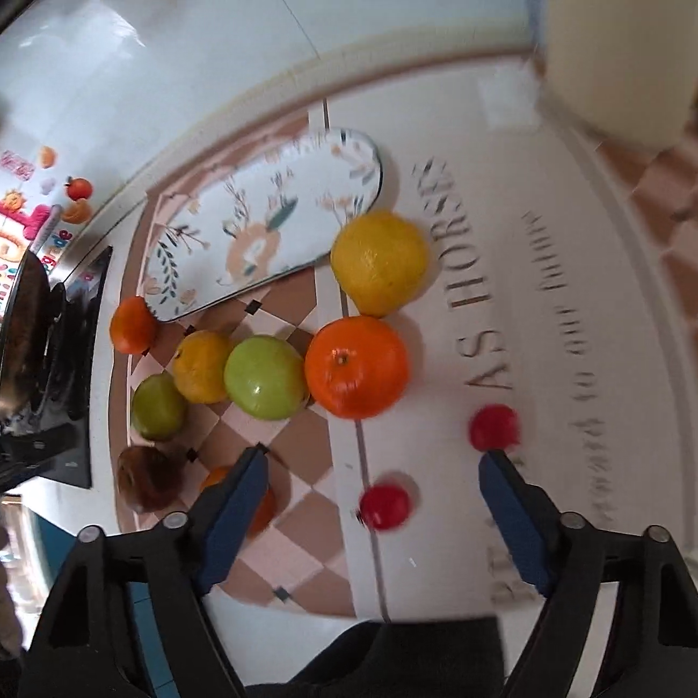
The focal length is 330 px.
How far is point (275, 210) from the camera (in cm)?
27.4
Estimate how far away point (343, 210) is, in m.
0.25
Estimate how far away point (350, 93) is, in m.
0.30
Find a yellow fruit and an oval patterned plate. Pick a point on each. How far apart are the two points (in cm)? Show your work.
Yellow fruit: pixel (379, 255), depth ≈ 17.6 cm
Oval patterned plate: pixel (260, 222), depth ≈ 27.7 cm
Gap across the image ≈ 13.1 cm
Depth gap = 27.7 − 17.6 = 10.1 cm
Straight-line distance = √(gap across the image² + depth gap²) = √(13.1² + 10.1²) = 16.5 cm
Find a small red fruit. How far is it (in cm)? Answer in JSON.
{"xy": [385, 505], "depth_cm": 18.0}
